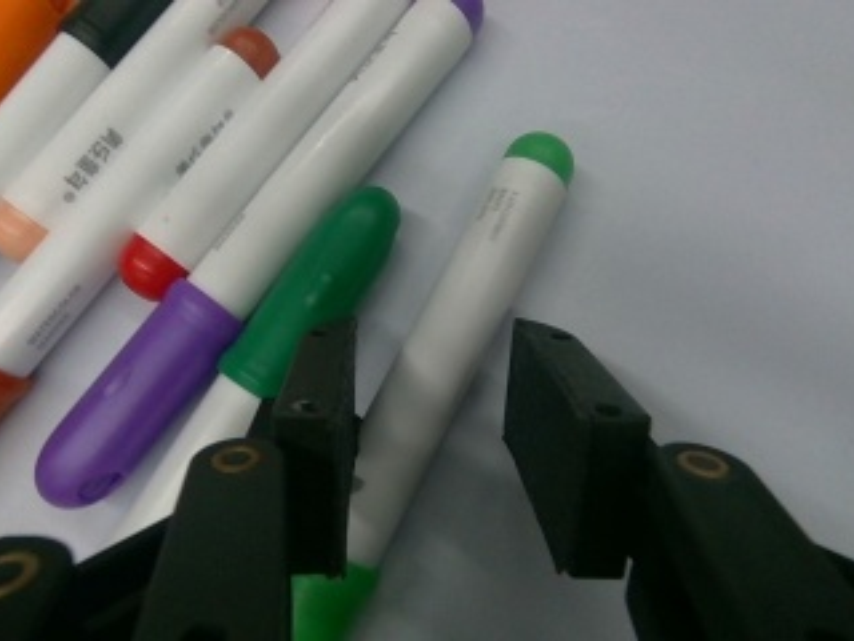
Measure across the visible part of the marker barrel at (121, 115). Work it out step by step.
Real size ≈ 1.3 cm
Edges: (96, 92), (137, 130)
Size in pixels = √((137 - 96)² + (130 - 92)²) = 56 px
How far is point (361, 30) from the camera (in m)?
0.13
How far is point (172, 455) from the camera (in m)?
0.11
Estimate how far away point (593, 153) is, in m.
0.13
